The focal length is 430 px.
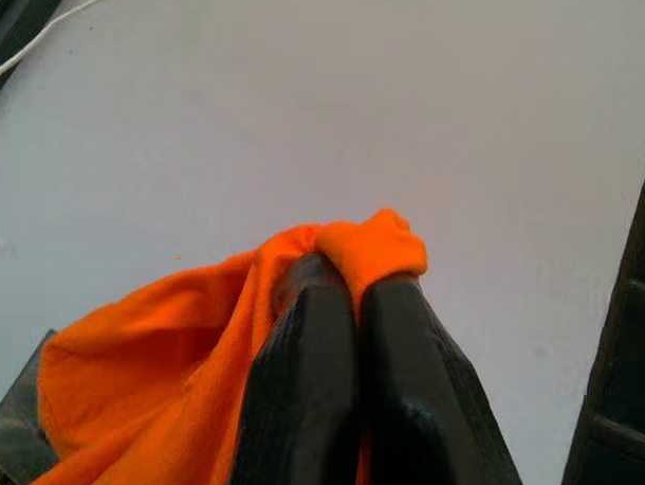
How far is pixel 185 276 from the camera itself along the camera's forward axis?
0.130 metres

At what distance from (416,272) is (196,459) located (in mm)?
52

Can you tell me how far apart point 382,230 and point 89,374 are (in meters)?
0.105

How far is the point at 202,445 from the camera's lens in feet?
0.253

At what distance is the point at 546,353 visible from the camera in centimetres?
51.3

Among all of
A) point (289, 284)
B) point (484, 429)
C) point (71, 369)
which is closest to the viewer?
point (484, 429)

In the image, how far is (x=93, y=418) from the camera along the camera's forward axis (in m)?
0.132

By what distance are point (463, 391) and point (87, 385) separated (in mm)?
120

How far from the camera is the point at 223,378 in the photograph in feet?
0.272

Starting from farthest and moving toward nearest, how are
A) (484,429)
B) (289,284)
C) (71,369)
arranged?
1. (71,369)
2. (289,284)
3. (484,429)

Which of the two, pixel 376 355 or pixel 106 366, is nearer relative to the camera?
pixel 376 355

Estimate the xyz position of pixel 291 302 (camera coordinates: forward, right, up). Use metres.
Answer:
(0.071, -0.005, -0.010)

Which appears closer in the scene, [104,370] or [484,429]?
[484,429]

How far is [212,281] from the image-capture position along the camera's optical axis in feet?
0.412

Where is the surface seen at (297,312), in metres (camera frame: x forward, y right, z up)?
(0.066, -0.004, -0.011)

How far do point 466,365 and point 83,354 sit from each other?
0.386 ft

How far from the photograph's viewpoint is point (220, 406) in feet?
0.263

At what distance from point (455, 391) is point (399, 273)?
0.023m

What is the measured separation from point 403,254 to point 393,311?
17mm

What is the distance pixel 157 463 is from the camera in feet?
0.251

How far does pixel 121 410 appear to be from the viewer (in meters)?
0.133

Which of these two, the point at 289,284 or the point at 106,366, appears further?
the point at 106,366

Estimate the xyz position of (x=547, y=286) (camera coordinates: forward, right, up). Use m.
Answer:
(0.535, 0.278, -0.054)
